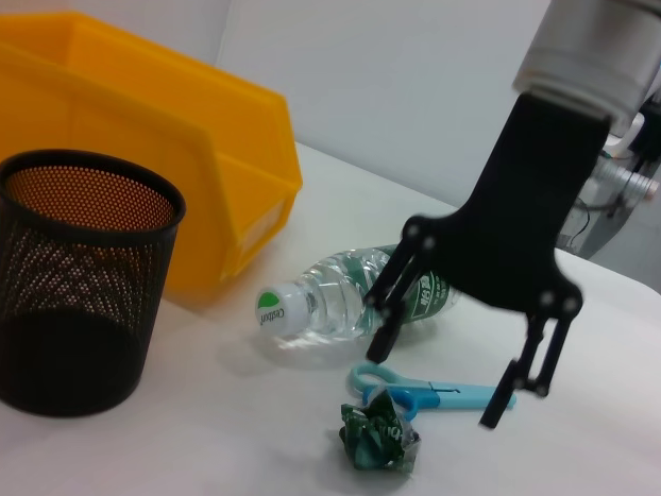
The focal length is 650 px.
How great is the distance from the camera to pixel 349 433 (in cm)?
33.2

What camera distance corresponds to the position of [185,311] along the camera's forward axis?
1.358ft

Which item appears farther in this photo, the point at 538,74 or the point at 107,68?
the point at 107,68

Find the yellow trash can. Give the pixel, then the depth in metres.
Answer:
[149,134], 0.380 metres

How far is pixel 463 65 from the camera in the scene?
743 millimetres

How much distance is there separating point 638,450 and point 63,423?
36.7 centimetres

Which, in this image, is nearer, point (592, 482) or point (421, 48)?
point (592, 482)

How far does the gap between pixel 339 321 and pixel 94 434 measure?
165 mm

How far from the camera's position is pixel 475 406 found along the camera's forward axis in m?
0.42

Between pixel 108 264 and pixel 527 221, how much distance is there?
18.6 cm

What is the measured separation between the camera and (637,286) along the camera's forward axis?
0.74 meters

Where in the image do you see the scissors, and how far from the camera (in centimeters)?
(429, 396), 40.2 centimeters

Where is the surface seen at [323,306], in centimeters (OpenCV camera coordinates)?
(-0.4, 3.7, 40.4)

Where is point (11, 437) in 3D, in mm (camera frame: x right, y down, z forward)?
(-142, 84, 287)

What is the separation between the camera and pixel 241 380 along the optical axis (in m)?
0.37

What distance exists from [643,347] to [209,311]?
407 millimetres

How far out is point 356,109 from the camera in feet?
2.60

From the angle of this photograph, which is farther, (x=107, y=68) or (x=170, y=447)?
(x=107, y=68)

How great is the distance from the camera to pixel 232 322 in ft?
1.38
